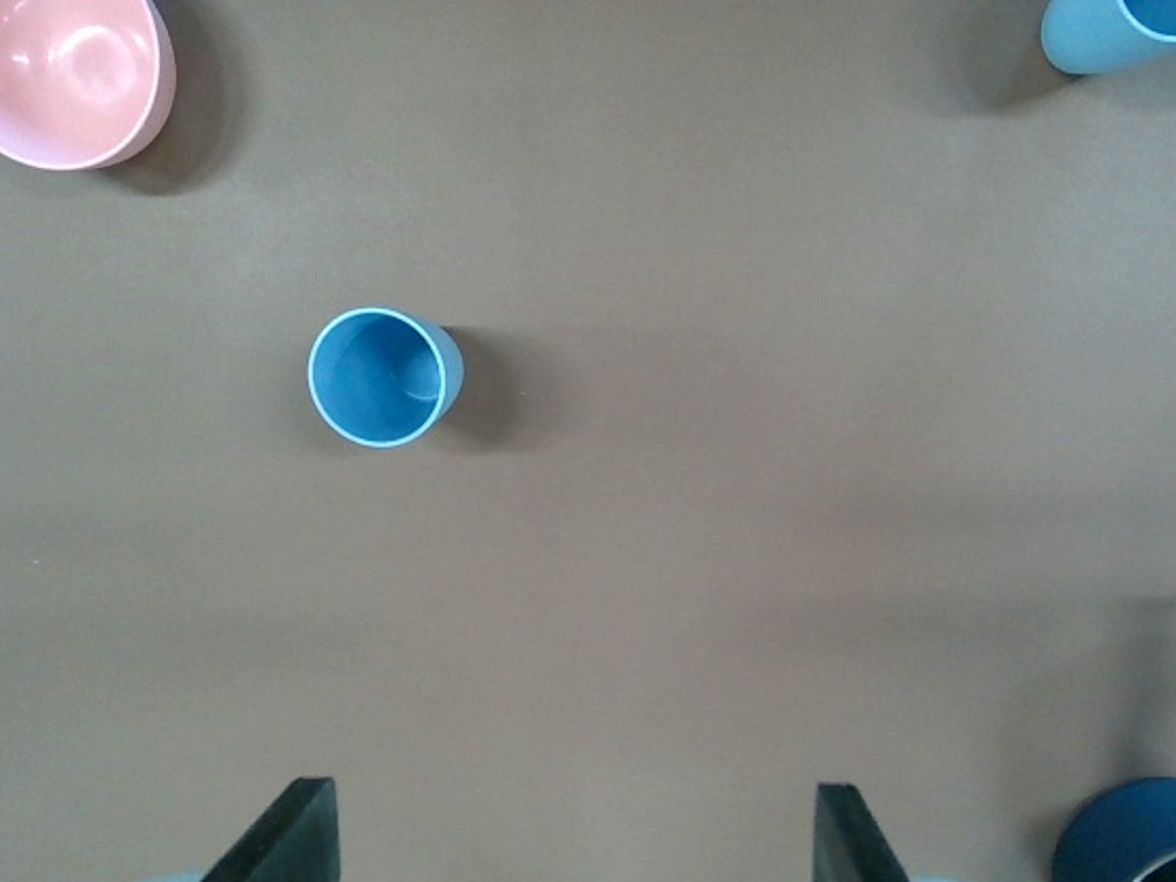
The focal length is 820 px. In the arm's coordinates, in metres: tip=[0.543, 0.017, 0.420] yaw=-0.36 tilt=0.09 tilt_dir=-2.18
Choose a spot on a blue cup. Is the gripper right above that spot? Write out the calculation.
Blue cup: pixel (387, 368)
Spot straight below the gripper: (628, 471)
Offset right in the picture ≈ -0.162 m
Offset up in the picture ≈ 0.076 m
Picture right, in the arm's axes = (cos(yaw), sin(yaw)) = (cos(-0.36), sin(-0.36)) = (0.936, -0.352)
Picture up, in the arm's axes = (-sin(yaw), cos(yaw)) = (0.352, 0.936)
Move = offset right × picture right + offset up × picture up = -0.162 × (0.936, -0.352) + 0.076 × (0.352, 0.936) = (-0.125, 0.128) m
Goal = tip + move = (0.543, 0.017) + (-0.125, 0.128) = (0.418, 0.145) m
Length of the move = √((-0.125)² + 0.128²) = 0.179 m
Lined up (within 0.02 m)? 0.179 ≥ 0.02, so no
